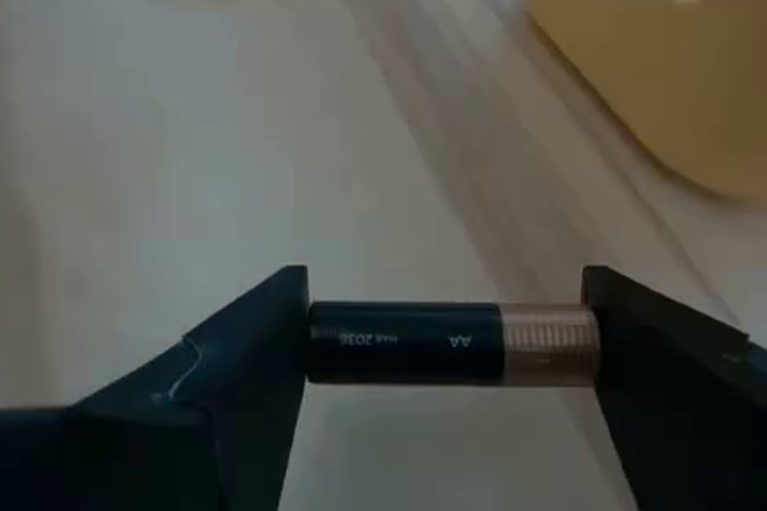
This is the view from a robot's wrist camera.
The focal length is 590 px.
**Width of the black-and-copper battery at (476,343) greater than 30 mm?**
Nope

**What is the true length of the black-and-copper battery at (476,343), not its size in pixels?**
45 mm

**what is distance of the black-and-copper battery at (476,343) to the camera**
90 mm

